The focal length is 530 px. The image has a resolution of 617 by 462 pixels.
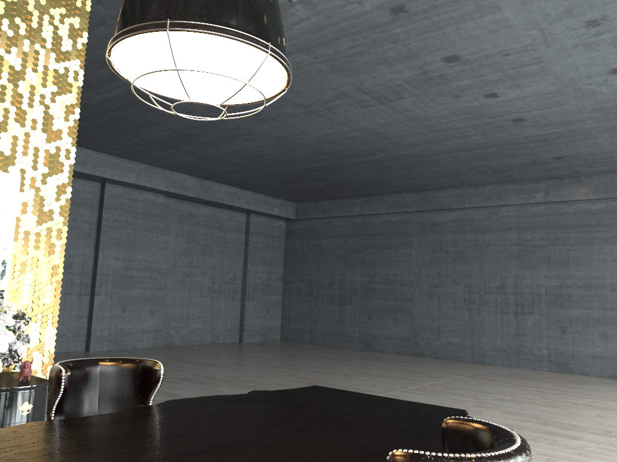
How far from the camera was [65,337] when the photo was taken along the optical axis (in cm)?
1156

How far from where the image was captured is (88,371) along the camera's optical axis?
7.96 ft

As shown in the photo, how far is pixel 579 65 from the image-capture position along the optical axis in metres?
6.44

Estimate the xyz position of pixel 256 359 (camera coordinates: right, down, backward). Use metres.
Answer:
(-1.15, 2.95, -11.75)

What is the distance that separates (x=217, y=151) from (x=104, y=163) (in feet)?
8.63

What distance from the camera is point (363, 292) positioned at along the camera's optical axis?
15.1 metres

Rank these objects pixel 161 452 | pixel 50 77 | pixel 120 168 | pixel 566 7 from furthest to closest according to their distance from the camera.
pixel 120 168 > pixel 566 7 > pixel 50 77 > pixel 161 452

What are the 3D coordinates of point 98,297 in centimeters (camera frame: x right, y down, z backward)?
(-472, 162, -1201)

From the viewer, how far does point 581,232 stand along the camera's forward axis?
39.0 feet

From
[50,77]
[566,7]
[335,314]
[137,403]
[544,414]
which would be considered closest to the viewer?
[137,403]

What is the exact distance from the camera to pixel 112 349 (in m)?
12.2

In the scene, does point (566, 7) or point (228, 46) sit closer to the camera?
point (228, 46)

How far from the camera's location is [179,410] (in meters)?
2.27

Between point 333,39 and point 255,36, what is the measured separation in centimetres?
471

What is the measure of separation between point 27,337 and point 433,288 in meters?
11.2

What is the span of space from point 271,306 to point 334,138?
8013 mm

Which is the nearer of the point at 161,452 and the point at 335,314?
the point at 161,452

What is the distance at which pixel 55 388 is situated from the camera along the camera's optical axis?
218 centimetres

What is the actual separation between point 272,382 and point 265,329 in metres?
7.54

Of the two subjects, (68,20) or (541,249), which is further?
(541,249)

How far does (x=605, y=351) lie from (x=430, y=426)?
1094 centimetres

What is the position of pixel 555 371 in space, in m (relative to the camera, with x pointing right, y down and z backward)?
(5.48, 3.23, -11.83)

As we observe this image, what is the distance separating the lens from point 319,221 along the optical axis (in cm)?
1645
